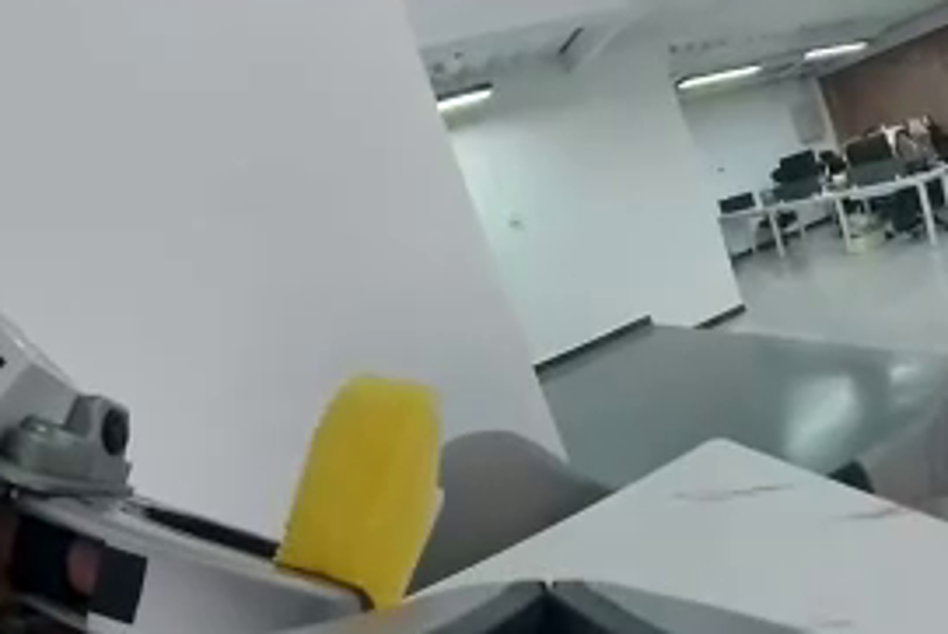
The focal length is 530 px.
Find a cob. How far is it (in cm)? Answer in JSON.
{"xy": [355, 485], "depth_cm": 16.3}
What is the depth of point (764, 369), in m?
2.990
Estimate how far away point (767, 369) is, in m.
2.969
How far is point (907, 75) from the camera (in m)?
4.933
